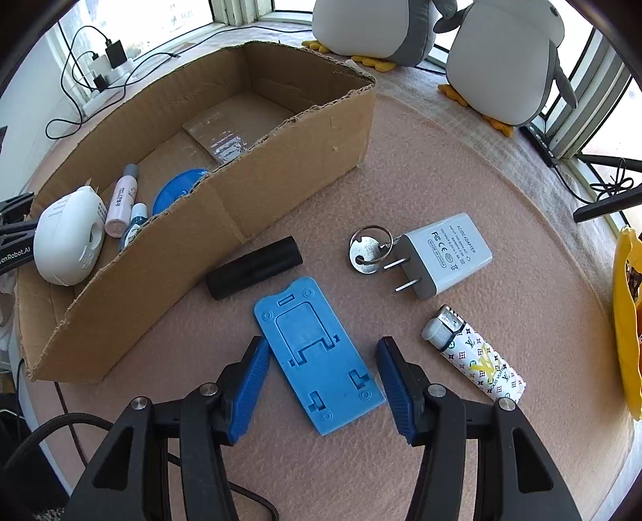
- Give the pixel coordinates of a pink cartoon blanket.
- Pink cartoon blanket not visible.
- Am I right that the box at (256, 196) is closer to the camera than point (278, 206), or not? Return a boolean.
- True
- If I drew a straight line from point (313, 244) to the patterned lighter at (474, 356), how long would it be?
- Around 4.4 in.
- depth from camera for the blue phone stand
- Around 4.6 in.
- Where in the image do you see a black cylinder, and how far from the camera (in inches)?
- (254, 266), 4.9 in
